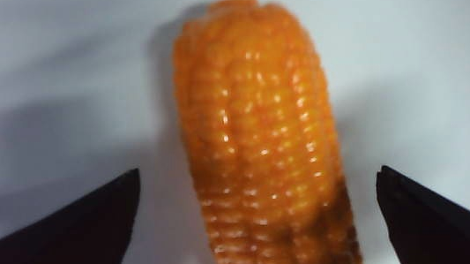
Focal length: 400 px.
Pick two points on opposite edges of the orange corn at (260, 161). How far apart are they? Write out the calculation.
True size ≈ 4.9 cm
Edge pixels: (191, 175), (338, 146)
Size in the image = √((338 - 191)² + (175 - 146)²) = 150 px
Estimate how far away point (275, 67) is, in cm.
12.1
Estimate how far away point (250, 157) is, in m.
0.118
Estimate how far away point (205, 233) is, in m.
0.156
